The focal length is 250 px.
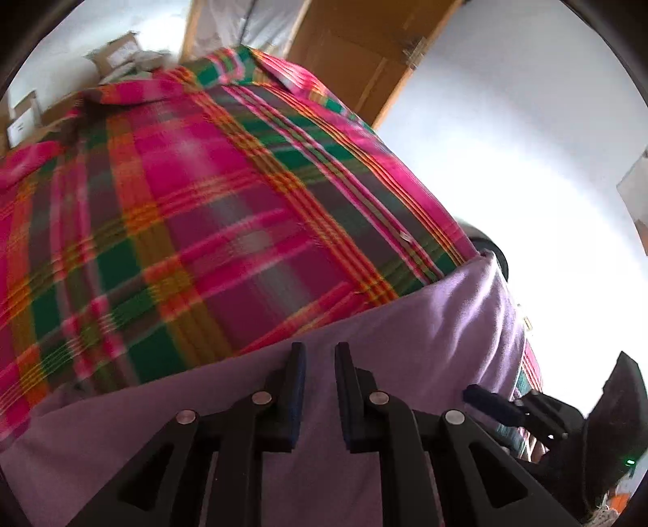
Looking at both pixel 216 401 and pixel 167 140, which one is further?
pixel 167 140

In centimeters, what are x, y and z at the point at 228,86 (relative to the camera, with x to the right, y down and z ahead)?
(-14.7, -31.1, 28.0)

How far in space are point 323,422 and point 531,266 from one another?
1.437 metres

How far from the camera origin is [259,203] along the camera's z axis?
0.185 meters

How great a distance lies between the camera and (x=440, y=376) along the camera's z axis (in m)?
0.147

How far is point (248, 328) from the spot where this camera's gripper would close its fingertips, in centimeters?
4.4

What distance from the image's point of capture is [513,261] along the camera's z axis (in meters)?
1.058

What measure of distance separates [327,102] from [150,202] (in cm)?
34.0

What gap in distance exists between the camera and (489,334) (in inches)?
7.38

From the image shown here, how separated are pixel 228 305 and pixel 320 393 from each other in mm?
73

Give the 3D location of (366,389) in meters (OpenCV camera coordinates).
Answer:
(0.016, 0.038, 0.081)

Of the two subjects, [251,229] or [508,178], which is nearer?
[251,229]

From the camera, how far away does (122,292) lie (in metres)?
0.116

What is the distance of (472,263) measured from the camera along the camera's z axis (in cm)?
23.9

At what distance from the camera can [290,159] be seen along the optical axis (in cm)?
22.7

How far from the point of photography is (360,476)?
0.332 feet

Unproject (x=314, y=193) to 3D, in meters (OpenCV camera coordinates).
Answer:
(-0.006, -0.081, 0.213)

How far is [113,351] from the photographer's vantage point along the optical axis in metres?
0.099

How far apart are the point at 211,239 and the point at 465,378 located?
0.211 metres

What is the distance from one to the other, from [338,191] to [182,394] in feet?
0.686

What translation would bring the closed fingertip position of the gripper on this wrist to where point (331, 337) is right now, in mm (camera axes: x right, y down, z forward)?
(6, -5, 3)

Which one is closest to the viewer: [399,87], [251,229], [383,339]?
[383,339]

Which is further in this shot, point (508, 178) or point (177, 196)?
point (508, 178)

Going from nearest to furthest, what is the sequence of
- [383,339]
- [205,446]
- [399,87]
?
[205,446] < [383,339] < [399,87]

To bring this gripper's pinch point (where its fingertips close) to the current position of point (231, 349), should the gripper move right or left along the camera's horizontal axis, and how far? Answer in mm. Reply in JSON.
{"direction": "left", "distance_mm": 50}

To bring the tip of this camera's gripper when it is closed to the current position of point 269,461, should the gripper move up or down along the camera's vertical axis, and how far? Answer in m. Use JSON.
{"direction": "down", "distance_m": 0.048}

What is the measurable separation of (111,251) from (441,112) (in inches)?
57.42
